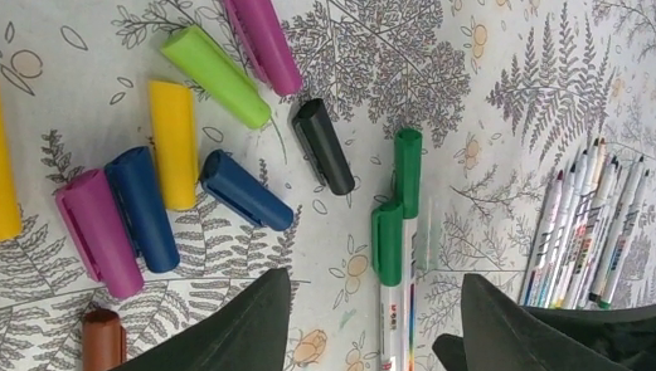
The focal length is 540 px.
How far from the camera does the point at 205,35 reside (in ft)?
0.592

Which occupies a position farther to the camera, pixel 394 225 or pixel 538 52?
pixel 538 52

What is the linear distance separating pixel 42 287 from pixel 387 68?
154 mm

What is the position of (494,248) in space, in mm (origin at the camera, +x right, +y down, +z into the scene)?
(106, 40, 333)

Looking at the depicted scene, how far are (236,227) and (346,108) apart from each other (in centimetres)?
6.7

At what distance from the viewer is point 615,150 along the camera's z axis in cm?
41.5

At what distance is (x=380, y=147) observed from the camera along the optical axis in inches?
9.73

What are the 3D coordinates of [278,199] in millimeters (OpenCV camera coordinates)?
(-18, 5, 209)

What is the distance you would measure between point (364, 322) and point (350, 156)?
8.8 centimetres

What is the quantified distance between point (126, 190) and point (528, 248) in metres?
0.281

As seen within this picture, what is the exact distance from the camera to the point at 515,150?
0.320m

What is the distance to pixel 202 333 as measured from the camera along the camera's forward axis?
0.099m

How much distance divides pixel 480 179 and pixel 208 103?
0.173 metres

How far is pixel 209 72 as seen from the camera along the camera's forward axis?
0.177 m

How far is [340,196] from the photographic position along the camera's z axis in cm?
23.9

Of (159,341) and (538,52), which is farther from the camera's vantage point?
(538,52)

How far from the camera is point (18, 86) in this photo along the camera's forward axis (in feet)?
0.511

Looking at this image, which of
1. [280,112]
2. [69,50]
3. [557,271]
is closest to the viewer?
[69,50]

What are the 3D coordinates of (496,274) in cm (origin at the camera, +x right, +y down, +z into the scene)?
(11.1, 5.8, 34.3)

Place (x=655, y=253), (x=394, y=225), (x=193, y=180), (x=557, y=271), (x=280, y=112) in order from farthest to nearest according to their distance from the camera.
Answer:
(x=655, y=253) → (x=557, y=271) → (x=394, y=225) → (x=280, y=112) → (x=193, y=180)

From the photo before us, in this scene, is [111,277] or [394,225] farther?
[394,225]

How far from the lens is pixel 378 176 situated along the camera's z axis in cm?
25.1

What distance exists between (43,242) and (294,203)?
90mm
